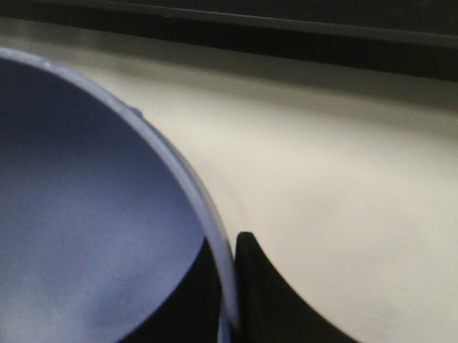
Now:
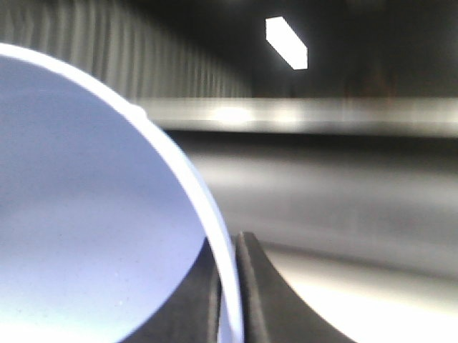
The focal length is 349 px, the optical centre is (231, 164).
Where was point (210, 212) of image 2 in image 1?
moved
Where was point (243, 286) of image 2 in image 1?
on the gripper
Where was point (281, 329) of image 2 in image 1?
on the gripper
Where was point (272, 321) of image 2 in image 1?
on the gripper
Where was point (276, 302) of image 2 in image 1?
on the gripper
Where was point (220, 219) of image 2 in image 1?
moved
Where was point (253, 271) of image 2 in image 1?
on the gripper
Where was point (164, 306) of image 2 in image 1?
on the gripper
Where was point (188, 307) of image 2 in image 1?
on the gripper
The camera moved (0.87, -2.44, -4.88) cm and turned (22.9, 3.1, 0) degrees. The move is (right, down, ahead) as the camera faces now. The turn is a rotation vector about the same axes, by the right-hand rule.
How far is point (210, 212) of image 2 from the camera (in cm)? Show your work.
Same point in image 1: it moved, so can't triangulate
Depth by eye: about 9.2 cm
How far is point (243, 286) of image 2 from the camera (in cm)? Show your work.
Same point in image 1: it moves with the camera, so can't triangulate
Depth by eye: about 8.3 cm
